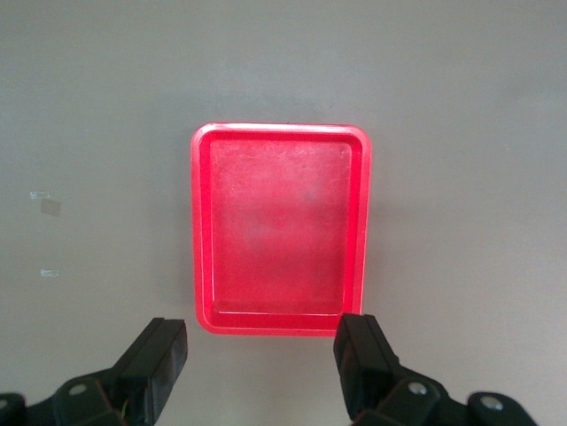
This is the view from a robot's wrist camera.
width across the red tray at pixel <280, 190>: 26.3 centimetres
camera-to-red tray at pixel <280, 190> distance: 53.9 centimetres
